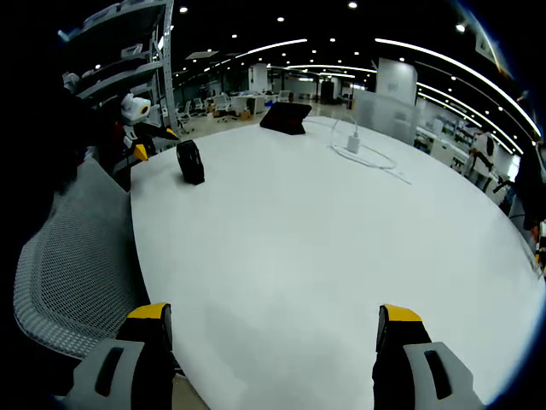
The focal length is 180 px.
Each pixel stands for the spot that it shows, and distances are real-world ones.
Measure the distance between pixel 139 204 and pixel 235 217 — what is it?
23.6 centimetres

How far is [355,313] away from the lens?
0.528ft

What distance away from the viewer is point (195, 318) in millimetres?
157

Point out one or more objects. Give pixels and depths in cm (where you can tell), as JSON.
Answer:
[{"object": "mesh chair", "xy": [72, 264]}, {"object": "tape measure", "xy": [189, 161], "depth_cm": 35.3}]

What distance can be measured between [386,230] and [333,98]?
5.864 metres

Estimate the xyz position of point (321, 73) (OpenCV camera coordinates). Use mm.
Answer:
(1523, -4694, 4421)

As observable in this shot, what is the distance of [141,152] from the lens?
0.334m

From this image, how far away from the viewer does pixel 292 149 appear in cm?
47.8

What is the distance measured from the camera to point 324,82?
4401mm

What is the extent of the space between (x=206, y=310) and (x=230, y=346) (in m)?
0.048

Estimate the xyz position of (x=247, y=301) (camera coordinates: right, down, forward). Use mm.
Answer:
(-29, 90, 177)

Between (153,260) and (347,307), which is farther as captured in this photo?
(153,260)

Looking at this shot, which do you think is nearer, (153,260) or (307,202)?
(153,260)

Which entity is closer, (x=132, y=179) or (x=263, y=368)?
(x=263, y=368)

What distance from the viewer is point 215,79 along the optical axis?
4355 mm

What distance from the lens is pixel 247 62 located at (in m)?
4.168

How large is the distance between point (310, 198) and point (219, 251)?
17.6 centimetres

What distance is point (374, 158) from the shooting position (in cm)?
46.2
